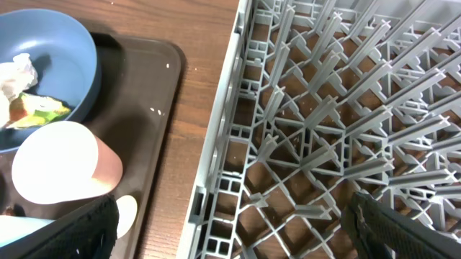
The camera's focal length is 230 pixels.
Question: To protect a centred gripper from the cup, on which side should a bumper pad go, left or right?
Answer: left

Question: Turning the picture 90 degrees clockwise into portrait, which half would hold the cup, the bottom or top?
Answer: top

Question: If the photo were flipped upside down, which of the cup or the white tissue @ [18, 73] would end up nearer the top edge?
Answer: the cup

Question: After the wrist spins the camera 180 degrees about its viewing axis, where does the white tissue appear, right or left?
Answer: right

